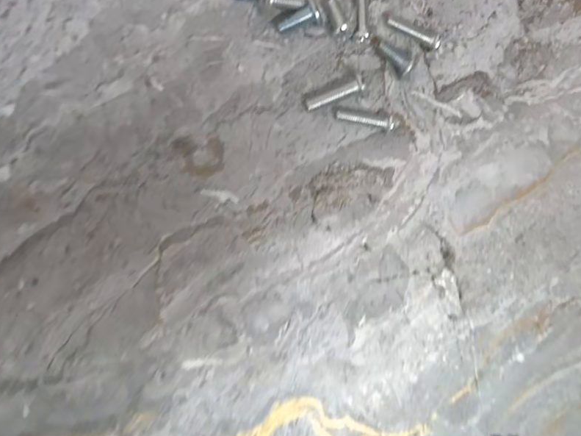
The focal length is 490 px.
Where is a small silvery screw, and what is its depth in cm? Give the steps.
Pixel: (427, 37)
Edge pixels: (385, 21), (439, 45)
Size in the image = √((439 - 385)² + (45 - 21)²) = 59 px
Real size ≈ 2.2 cm
Distance from the camera = focal length · real size / size in the image = 490 · 2.2 / 59 = 18.3 cm
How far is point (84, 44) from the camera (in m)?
0.16
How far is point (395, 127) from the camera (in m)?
0.18
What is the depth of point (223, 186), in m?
0.17
